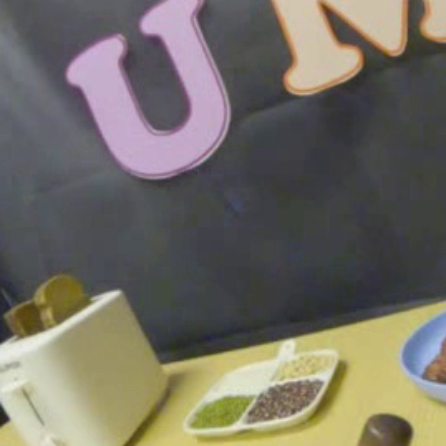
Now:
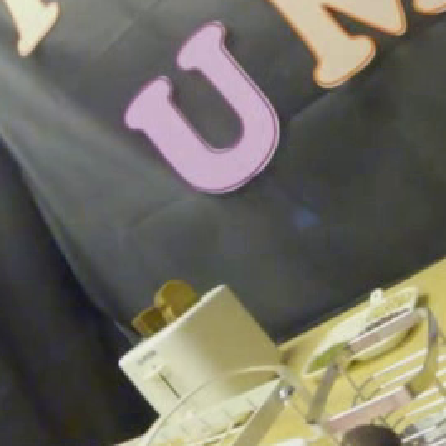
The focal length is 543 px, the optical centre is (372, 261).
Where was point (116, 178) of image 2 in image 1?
[41, 134]
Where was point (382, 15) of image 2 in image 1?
[381, 29]
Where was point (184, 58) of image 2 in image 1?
[149, 22]
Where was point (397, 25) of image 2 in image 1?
[394, 44]
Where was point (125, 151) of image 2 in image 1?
[57, 107]
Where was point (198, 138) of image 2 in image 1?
[138, 112]
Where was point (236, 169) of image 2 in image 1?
[170, 157]
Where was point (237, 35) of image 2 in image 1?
[214, 11]
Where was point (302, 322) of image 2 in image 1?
[197, 341]
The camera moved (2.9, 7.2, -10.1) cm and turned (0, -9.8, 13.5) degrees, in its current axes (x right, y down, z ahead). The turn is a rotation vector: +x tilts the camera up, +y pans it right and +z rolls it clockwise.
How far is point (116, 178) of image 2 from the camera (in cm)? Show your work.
Same point in image 1: (41, 134)
Lens distortion: too large to triangulate
Depth ≈ 106.3 cm
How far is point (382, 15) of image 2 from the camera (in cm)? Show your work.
Same point in image 1: (381, 29)
Lens distortion: too large to triangulate
Depth ≈ 80.2 cm
